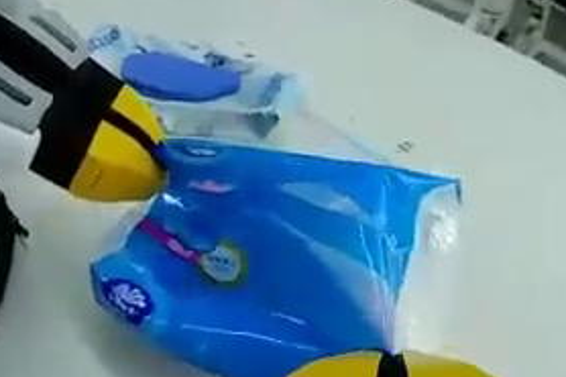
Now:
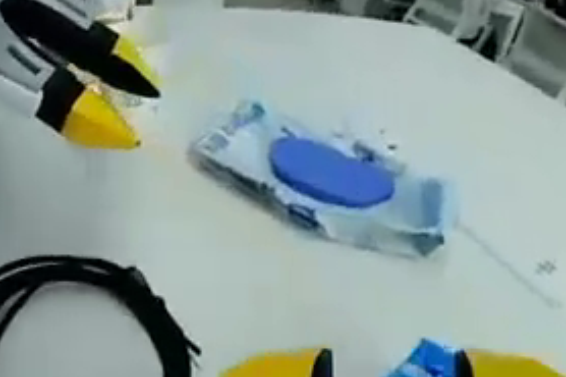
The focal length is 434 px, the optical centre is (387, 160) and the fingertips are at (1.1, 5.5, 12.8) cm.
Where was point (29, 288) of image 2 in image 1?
out of view
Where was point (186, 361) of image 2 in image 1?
[12, 243]
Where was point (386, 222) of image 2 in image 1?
[223, 108]
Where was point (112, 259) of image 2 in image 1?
out of view
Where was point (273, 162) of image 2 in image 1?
[125, 73]
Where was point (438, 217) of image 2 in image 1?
[274, 97]
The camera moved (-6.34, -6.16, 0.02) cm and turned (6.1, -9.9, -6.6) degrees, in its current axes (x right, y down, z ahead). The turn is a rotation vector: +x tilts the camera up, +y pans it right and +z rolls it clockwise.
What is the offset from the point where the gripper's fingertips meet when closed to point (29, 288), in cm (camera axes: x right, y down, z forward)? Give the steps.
Match in image 1: out of view, so can't triangulate
Depth: about 17.1 cm
Right of the camera: about -19.9 cm
Down from the camera: about 7.1 cm
From the fingertips = (right, down, depth) - fingertips = (-19.9, 7.1, 17.1) - (1.1, 5.5, 12.8) = (-21.0, 1.6, 4.3) cm
Between the fingers? no
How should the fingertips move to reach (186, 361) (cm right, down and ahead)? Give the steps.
Match in image 1: (12, 243)
Lens distortion: too large to triangulate
Depth: about 17.7 cm
Right of the camera: about -9.7 cm
Down from the camera: about 9.8 cm
From the fingertips = (right, down, depth) - fingertips = (-9.7, 9.8, 17.7) - (1.1, 5.5, 12.8) = (-10.8, 4.3, 4.9) cm
Between the fingers? no
